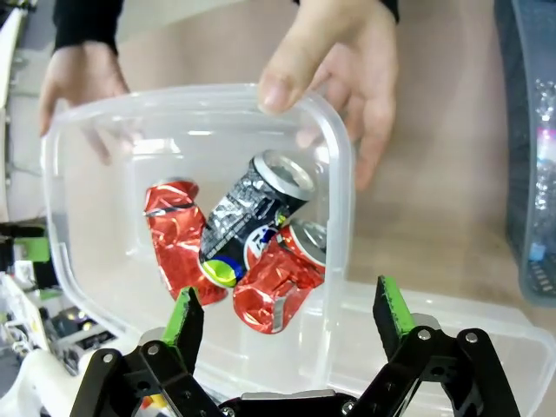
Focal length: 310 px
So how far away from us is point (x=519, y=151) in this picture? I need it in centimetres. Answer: 22.4 centimetres
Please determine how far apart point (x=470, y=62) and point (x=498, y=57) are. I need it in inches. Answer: 1.4 inches
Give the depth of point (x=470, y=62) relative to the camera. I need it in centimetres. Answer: 26.0 centimetres
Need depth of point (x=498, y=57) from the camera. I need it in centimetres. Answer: 24.3 centimetres
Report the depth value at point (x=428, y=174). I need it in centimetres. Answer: 30.3 centimetres
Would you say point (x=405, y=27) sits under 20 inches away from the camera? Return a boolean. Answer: true
